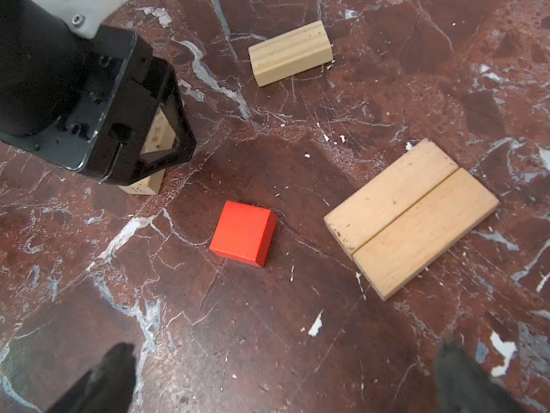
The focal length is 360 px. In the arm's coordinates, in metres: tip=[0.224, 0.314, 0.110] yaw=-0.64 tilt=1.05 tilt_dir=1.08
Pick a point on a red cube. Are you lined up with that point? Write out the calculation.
Red cube: pixel (244, 233)
Where the gripper would land, going straight down: (330, 376)
Offset right in the image ≈ -0.042 m
Offset up in the image ≈ 0.067 m
Image right, in the arm's axes = (cos(yaw), sin(yaw)) = (cos(-0.64), sin(-0.64)) = (0.802, -0.597)
Image up, in the arm's axes = (-sin(yaw), cos(yaw)) = (0.597, 0.802)
Move = offset right × image right + offset up × image up = -0.042 × (0.802, -0.597) + 0.067 × (0.597, 0.802) = (0.006, 0.079) m
Target = tip + move = (0.224, 0.314) + (0.006, 0.079) = (0.230, 0.393) m
Length of the move = √(0.006² + 0.079²) = 0.079 m
Lined up (within 0.02 m)? 0.079 ≥ 0.02, so no
